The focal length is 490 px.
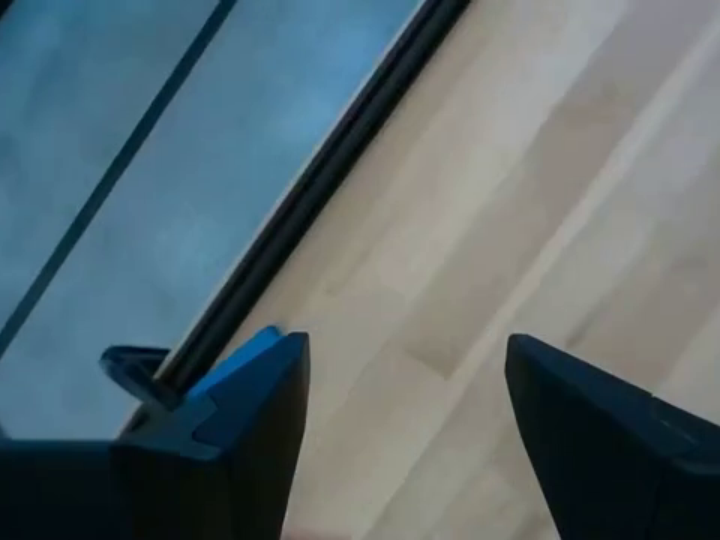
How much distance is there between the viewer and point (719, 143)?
283 mm

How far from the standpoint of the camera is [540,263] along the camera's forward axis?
30.1 cm

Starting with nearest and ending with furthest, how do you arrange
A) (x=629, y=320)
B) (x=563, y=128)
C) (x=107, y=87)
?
(x=629, y=320)
(x=563, y=128)
(x=107, y=87)

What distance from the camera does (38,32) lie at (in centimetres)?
196.4

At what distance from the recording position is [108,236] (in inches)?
62.46

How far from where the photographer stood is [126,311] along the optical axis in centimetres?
149.0

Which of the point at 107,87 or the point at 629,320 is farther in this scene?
the point at 107,87

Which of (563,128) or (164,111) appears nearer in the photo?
(563,128)

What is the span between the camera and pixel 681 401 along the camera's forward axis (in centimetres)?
26.1

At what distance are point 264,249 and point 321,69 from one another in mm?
1244

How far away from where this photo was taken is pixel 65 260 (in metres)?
1.627

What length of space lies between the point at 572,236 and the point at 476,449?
0.142 meters

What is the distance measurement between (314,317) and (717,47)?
11.93 inches

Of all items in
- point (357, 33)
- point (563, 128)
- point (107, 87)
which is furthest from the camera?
point (107, 87)

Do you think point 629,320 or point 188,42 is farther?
point 188,42

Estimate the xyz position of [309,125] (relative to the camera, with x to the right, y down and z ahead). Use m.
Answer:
(-0.148, -0.423, 1.421)

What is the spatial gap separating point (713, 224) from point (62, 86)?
2169 millimetres

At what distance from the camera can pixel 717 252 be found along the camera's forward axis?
0.271 m

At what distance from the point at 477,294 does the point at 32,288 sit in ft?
5.937

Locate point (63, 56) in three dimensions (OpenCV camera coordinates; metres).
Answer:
(-1.160, -0.836, 1.872)

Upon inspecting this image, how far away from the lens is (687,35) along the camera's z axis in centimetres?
30.2

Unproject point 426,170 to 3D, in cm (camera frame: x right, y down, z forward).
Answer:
(4.6, -6.9, 34.0)

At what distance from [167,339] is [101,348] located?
24.6 centimetres
